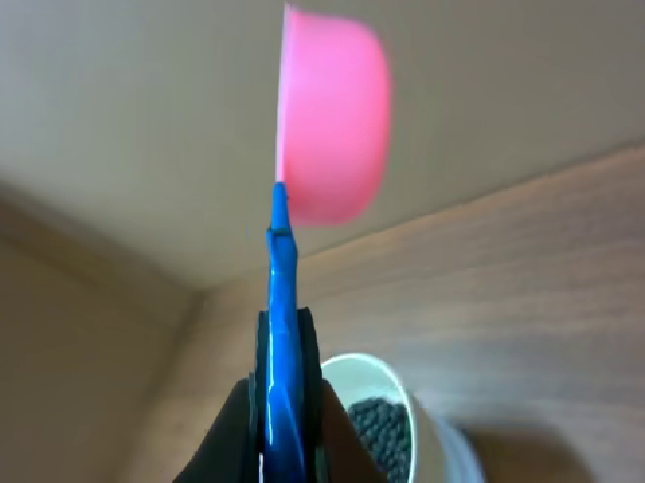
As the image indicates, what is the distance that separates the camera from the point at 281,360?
7.8cm

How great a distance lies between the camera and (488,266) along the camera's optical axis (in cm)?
45.4

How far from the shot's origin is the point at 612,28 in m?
0.336

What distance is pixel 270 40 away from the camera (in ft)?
1.388

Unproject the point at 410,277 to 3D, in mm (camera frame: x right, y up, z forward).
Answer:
(104, -43, 532)

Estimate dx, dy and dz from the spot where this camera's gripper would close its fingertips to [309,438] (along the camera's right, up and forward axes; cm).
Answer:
(0.6, 0.1, -2.1)

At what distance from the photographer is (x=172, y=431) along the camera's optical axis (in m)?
0.773

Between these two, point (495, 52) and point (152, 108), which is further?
point (152, 108)

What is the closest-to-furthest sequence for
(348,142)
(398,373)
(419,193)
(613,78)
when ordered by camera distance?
(348,142)
(613,78)
(398,373)
(419,193)

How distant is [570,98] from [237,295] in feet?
2.212

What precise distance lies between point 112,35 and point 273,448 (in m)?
0.531

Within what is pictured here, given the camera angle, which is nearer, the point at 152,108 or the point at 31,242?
the point at 152,108

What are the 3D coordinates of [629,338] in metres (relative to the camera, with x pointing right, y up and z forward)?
(0.217, -0.069, 0.327)

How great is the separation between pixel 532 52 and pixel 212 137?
376 millimetres

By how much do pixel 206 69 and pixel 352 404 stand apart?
384 mm

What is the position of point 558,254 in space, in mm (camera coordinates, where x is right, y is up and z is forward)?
(208, -11, 404)

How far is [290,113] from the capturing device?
0.420 feet

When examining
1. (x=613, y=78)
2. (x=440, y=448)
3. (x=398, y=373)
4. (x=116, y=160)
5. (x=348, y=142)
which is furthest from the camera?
(x=116, y=160)

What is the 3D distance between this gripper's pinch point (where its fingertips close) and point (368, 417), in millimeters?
318

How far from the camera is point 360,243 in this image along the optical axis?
0.652 meters

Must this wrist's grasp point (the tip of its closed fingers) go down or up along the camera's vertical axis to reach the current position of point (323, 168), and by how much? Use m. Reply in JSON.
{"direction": "up", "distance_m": 0.056}

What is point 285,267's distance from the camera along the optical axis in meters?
0.090

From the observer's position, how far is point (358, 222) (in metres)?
0.633

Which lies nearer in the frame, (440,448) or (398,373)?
(440,448)

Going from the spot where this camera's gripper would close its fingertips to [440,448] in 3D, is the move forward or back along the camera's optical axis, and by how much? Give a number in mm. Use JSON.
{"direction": "forward", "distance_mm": 230}

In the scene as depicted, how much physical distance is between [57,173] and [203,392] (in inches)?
19.00

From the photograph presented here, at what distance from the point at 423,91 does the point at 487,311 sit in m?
0.218
